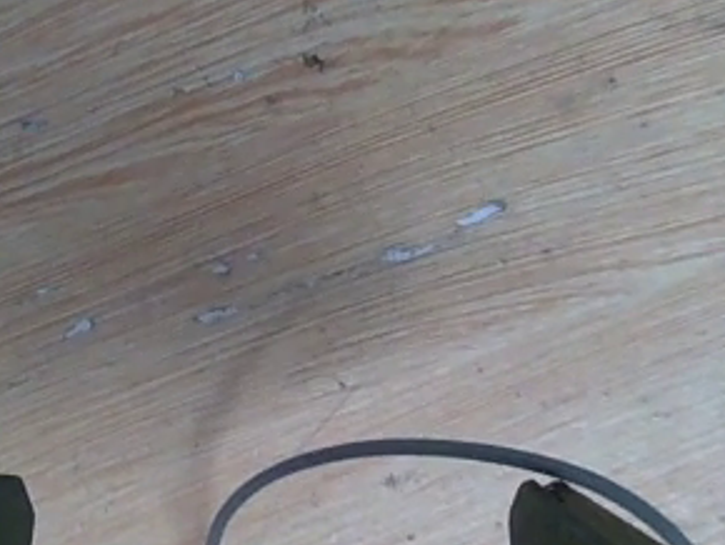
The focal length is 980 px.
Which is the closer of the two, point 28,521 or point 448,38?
point 28,521

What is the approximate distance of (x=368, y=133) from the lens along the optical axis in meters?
0.187

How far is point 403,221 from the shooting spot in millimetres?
190

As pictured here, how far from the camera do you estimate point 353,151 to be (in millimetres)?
188

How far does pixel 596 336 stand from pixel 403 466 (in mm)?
45

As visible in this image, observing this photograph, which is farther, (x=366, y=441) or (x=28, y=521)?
(x=366, y=441)

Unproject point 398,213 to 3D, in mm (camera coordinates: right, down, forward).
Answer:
(6, -11, 190)

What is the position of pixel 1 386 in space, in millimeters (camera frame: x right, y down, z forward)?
(-73, 23, 190)

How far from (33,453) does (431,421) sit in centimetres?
8.1

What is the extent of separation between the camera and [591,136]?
0.623ft

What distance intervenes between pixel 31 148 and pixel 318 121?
0.179 ft

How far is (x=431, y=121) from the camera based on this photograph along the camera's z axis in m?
0.188

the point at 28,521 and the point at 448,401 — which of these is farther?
the point at 448,401

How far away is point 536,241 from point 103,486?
99 mm

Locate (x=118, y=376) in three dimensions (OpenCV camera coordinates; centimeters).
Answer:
(-4.9, 2.1, 19.1)

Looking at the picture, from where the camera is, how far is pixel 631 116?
7.48 inches

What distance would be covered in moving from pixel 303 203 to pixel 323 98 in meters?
0.019

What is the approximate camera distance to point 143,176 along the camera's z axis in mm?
186

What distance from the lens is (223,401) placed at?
0.193 meters

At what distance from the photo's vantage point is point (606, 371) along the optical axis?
19.6 cm

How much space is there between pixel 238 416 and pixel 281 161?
0.166 ft
